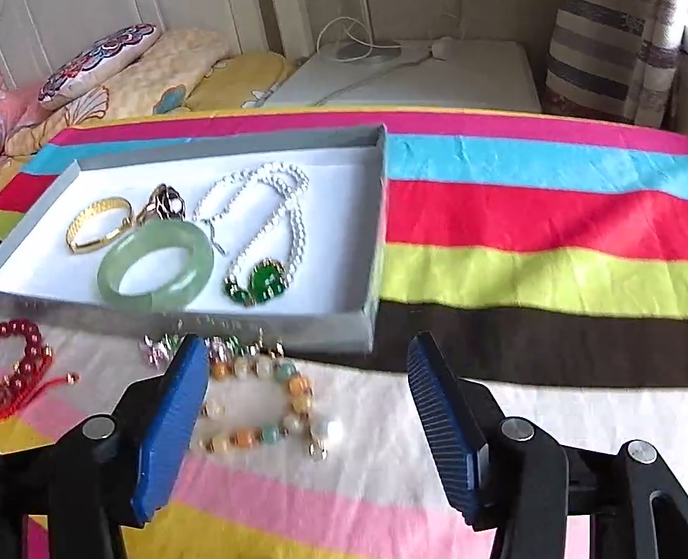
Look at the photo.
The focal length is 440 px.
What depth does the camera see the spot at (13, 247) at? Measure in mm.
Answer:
282 millimetres
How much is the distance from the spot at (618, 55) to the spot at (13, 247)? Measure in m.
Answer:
0.844 metres
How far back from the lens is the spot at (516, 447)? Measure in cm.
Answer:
7.3 centimetres
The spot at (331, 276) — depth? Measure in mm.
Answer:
248 millimetres
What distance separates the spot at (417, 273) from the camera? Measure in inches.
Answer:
9.5 inches
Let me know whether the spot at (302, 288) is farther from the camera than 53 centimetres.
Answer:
no
